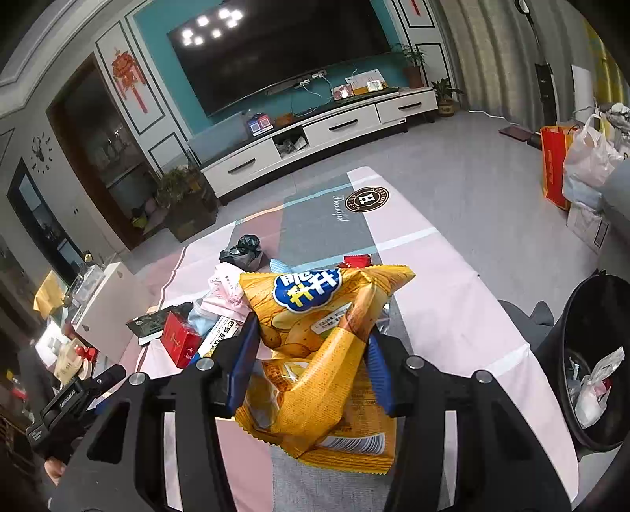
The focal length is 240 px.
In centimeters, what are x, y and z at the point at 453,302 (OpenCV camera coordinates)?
(15.2, 5.0, 22.6)

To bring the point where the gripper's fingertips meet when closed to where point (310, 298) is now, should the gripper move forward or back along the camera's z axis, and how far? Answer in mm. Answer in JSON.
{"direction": "back", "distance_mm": 23}

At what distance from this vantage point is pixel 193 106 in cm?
158.4

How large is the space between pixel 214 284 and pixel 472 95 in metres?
2.749

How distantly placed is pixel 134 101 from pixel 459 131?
277.2 centimetres

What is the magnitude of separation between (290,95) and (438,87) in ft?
4.630

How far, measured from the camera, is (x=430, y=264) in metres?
0.273

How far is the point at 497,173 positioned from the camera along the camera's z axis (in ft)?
3.192

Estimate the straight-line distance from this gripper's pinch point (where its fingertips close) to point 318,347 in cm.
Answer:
1.8

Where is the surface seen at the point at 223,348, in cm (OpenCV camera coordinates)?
(-3.5, 3.7, 8.7)

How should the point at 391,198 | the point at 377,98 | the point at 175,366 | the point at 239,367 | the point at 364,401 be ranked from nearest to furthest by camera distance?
the point at 239,367 → the point at 364,401 → the point at 175,366 → the point at 391,198 → the point at 377,98

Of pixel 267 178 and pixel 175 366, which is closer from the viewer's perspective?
pixel 175 366

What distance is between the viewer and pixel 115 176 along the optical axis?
235.0 centimetres

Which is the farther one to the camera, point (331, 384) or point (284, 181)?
point (284, 181)

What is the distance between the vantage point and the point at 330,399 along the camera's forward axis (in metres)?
0.084

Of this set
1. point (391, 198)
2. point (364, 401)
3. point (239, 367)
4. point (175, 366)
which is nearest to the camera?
point (239, 367)

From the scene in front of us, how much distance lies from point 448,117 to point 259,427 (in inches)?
99.31

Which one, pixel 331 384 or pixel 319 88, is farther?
pixel 319 88

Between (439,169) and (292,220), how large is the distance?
44.20 inches

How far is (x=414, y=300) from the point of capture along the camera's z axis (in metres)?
0.249

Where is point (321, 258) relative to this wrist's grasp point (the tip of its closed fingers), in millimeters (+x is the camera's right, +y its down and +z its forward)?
(13, -33, 226)

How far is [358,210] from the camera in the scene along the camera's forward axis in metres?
0.409

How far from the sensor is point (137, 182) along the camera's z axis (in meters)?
2.774

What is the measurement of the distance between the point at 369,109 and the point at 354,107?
4.76 inches

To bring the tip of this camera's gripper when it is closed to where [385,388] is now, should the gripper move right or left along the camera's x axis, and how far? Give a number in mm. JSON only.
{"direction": "right", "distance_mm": 24}

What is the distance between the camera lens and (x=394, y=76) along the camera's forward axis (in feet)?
5.431

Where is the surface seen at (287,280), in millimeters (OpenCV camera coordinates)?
(-11, 11, 112)
